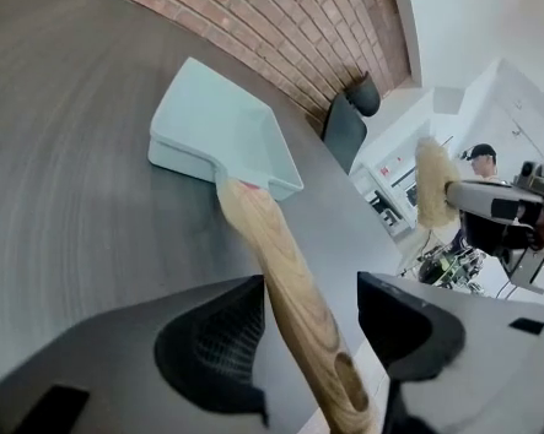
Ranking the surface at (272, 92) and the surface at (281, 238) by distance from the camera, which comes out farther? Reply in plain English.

Of the pair the surface at (272, 92) and the surface at (281, 238), the one farther out is the surface at (272, 92).

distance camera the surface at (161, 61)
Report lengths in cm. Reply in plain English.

From the lens, the surface at (161, 61) is about 21.3 cm away.

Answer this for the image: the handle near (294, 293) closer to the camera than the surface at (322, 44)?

Yes

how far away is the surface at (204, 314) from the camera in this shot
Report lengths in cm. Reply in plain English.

The distance from the camera to the surface at (204, 314) is 5.8 cm.

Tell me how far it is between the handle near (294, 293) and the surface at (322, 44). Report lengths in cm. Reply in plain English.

In the real scene, the handle near (294, 293) and the surface at (322, 44) are separated by 87.6 cm, point to point.

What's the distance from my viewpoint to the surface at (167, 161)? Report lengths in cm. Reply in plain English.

The surface at (167, 161) is at a depth of 13.4 cm.

